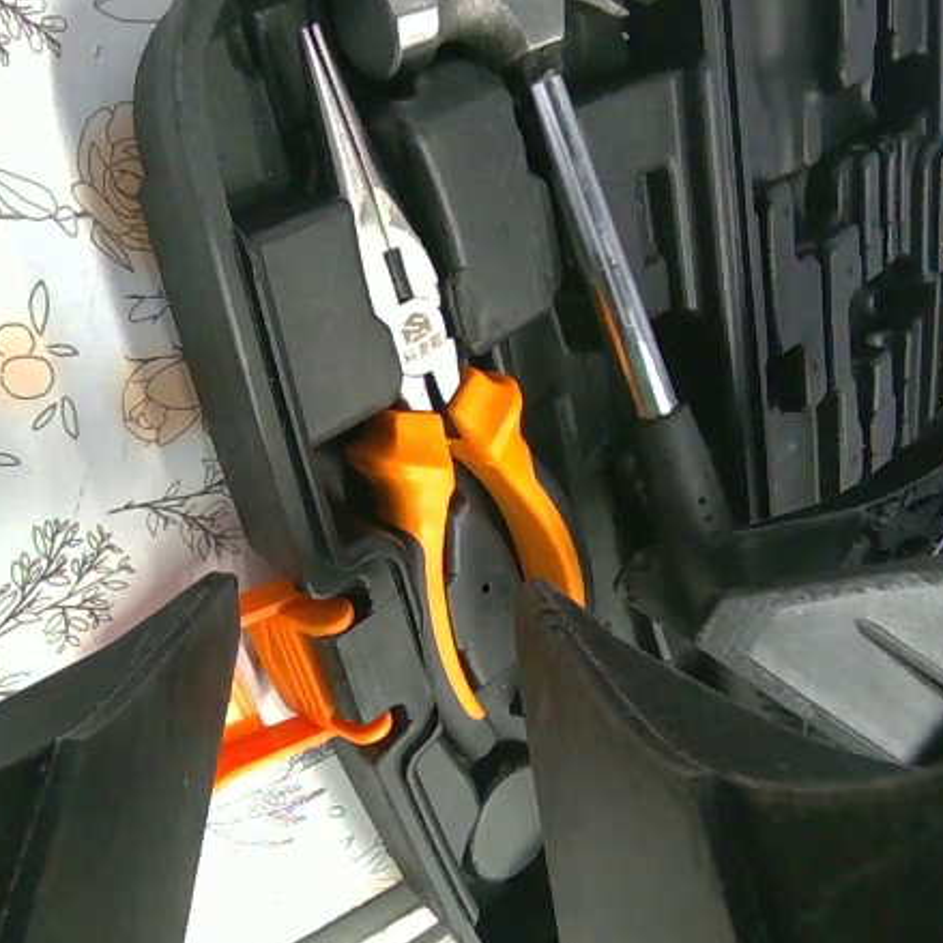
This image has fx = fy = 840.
Input: Could you estimate how far the hammer is from the fingertips of the gripper? No need to be exact.
Output: It measures 0.11m.
Input: What about the pliers, within 0.02m of the jaw tips? (Y/N)
Output: N
Input: how far till the fingertips are even with the handle at [400, 452]
No need to be exact.
Output: 0.03m along the approach axis.
